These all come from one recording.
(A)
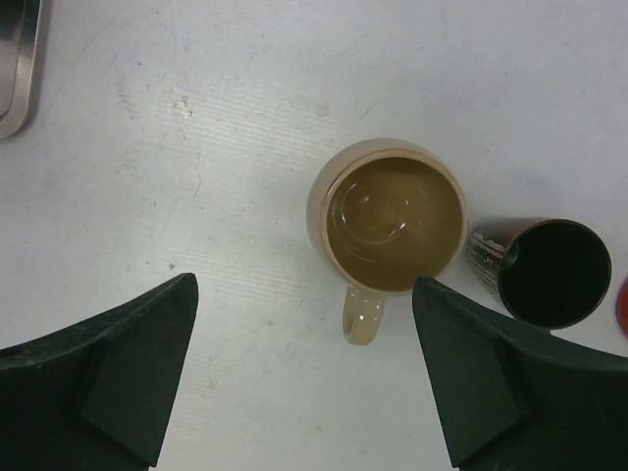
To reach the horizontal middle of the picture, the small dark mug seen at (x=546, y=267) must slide left.
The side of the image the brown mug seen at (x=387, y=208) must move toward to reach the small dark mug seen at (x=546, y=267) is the right.
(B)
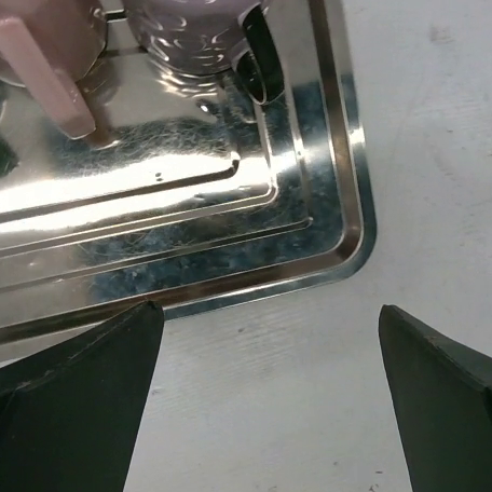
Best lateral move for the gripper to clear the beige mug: right.
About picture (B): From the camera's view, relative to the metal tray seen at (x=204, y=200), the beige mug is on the left.
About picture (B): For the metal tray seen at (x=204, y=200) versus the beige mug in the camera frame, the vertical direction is down.
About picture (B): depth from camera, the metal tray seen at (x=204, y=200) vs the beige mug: farther
